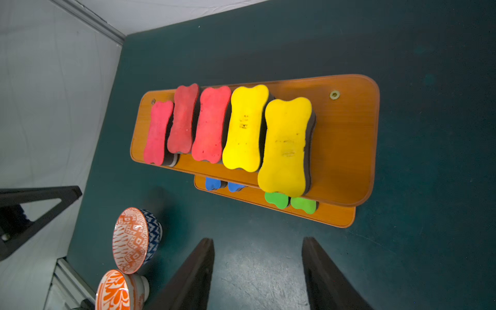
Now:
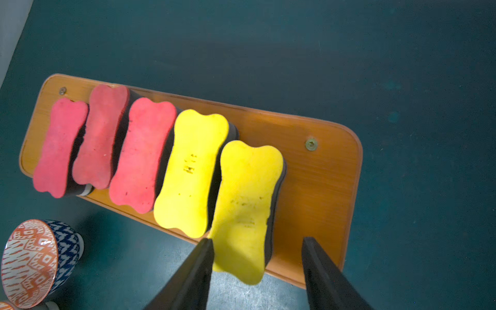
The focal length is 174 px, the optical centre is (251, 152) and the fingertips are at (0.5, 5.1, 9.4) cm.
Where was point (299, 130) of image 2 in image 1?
[323, 86]
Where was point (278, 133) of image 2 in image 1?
[307, 93]
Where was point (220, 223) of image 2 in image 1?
[269, 157]
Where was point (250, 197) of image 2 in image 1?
[289, 135]
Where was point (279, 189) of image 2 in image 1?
[313, 130]
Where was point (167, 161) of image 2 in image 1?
[228, 124]
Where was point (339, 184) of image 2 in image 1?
[361, 119]
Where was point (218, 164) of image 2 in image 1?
[263, 118]
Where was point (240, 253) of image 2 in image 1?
[286, 175]
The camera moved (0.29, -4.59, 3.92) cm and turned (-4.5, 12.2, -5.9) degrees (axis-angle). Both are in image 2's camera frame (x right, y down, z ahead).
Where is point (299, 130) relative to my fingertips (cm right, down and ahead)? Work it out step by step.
Match in image 1: (323, 86)
Lens distortion: small, but non-square pixels can throw off triangulation
Depth: about 11.7 cm
Right of the camera = (x - centre x) * depth / focal length = (299 - 251) * 11.7 / 174 = 3.2 cm
Down from the camera = (y - centre y) * depth / focal length = (130 - 152) * 11.7 / 174 = -1.5 cm
From the fingertips = (right, down, depth) - fingertips = (3.2, -1.5, 11.7) - (0.5, 5.1, 9.4) = (2.7, -6.6, 2.3) cm
Between the fingers? no
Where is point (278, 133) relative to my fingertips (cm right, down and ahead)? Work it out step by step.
Match in image 1: (307, 93)
Lens distortion: small
Without the rotation = (307, 93) rotated by (4.5, -12.2, 5.9) degrees = (275, 85)
Shift in y = 85 - 133 = -48 px
Pixels from centre = 85 - 152 = -67 px
Depth = (focal length * move down - pixels from centre * move ahead) / shift = (174 * (-4.59) - (-67) * 3.92) / (-48) = (-798.66 - (-262.64)) / (-48) = -536.02 / (-48) = 11.2 cm
Right of the camera = (x - centre x) * depth / focal length = (278 - 251) * 11.2 / 174 = 1.7 cm
Down from the camera = (y - centre y) * depth / focal length = (133 - 152) * 11.2 / 174 = -1.2 cm
From the fingertips = (right, down, depth) - fingertips = (1.7, -1.2, 11.2) - (0.5, 5.1, 9.4) = (1.2, -6.3, 1.8) cm
Between the fingers? no
